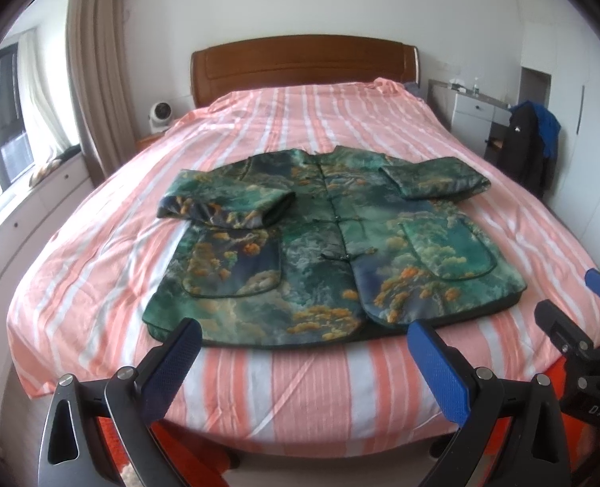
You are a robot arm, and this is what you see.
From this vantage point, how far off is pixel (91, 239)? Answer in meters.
It's about 0.393m away.
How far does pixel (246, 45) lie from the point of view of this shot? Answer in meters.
Around 1.404m.
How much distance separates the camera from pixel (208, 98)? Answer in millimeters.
I'd estimate 1643mm.
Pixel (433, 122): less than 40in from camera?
No
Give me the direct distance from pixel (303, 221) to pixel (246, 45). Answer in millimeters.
Close to 1869mm.
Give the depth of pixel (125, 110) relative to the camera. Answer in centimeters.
Approximately 159.6cm.
